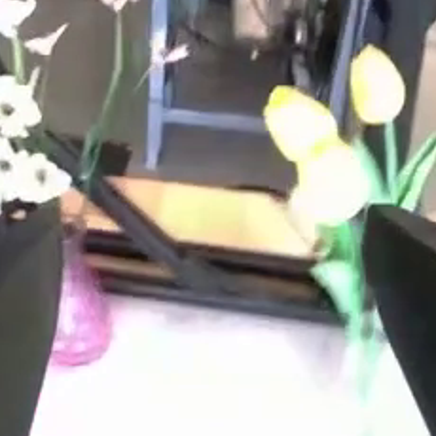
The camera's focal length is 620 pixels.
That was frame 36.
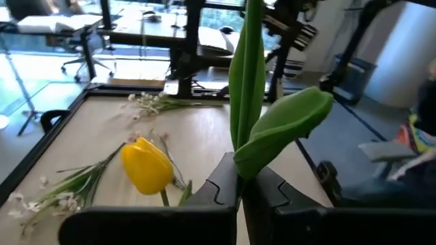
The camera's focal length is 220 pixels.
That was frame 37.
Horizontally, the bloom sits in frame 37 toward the left.
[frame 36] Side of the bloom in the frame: right.
